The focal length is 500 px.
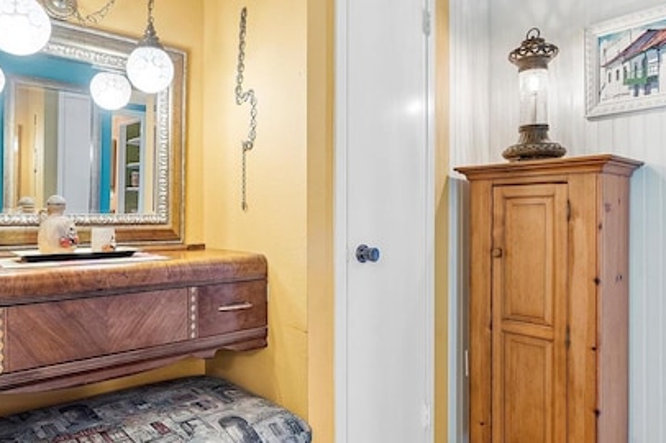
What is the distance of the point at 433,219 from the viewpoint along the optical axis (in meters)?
2.35

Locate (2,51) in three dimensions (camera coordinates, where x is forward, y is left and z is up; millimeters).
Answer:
(1671, 1187, 609)

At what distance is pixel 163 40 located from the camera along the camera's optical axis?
2130mm

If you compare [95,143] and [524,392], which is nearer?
[95,143]

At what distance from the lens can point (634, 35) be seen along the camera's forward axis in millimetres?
2268

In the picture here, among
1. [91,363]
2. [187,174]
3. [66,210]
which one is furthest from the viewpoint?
[187,174]

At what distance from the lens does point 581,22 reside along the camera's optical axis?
95.8 inches

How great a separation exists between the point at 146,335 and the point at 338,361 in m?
0.73

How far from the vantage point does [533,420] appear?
224 centimetres

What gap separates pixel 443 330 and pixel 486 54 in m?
1.46

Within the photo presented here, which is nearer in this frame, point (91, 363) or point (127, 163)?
point (91, 363)

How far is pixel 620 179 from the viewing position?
219cm

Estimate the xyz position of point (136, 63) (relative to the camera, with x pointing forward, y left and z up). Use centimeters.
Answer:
(185, 76, 61)

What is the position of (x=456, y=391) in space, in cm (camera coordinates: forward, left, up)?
(253, -59, -83)

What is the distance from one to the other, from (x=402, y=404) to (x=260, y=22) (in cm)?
171

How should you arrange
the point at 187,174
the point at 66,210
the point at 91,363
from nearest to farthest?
the point at 91,363 → the point at 66,210 → the point at 187,174

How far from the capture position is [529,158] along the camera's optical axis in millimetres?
2329

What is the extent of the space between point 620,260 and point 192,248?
182 cm

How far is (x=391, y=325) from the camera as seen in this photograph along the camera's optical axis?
2136 millimetres

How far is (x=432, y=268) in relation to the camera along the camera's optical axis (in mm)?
2338

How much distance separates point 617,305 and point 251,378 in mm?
1539

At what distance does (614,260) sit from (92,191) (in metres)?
2.13

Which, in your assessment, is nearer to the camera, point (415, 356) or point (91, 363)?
point (91, 363)
